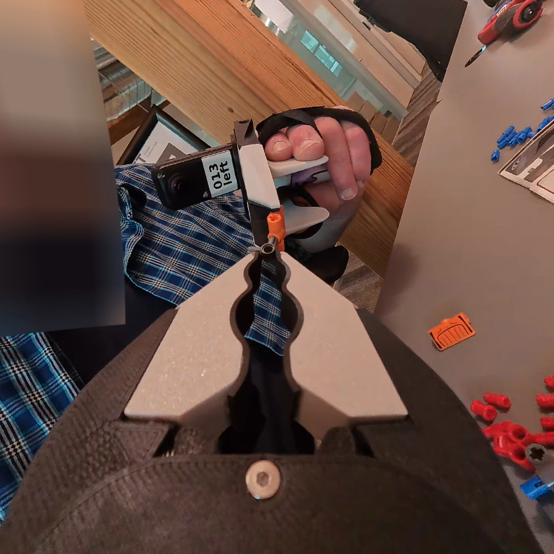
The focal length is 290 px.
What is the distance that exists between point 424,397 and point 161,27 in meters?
0.690

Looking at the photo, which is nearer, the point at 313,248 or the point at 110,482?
the point at 110,482

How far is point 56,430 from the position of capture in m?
0.058

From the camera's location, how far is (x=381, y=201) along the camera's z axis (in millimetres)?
590

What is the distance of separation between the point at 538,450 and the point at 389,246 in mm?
579

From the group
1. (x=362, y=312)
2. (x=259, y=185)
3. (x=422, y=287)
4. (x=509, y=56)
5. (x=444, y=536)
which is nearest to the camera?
(x=444, y=536)

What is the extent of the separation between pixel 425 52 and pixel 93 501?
1027mm

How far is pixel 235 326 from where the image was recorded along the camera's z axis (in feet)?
0.287

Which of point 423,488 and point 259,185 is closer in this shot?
point 423,488

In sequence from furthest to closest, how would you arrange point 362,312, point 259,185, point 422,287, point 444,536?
point 422,287 > point 259,185 > point 362,312 > point 444,536

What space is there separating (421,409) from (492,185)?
0.265 m

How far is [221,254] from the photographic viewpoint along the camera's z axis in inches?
12.93

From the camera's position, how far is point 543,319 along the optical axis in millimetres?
153

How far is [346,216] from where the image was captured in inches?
12.96

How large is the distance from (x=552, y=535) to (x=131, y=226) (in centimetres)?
35.4

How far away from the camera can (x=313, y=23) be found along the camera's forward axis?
3.599 m

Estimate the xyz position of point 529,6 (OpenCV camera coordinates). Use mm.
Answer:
(317, -341, 380)

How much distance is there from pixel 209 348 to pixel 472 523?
62mm

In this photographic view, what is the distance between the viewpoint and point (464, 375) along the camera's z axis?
168mm

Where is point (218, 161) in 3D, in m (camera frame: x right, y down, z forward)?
(-0.057, -0.111, 0.278)

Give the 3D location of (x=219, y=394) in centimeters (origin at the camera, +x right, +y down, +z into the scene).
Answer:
(-1.4, 2.8, 6.7)

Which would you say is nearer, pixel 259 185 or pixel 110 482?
pixel 110 482

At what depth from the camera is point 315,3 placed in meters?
3.857
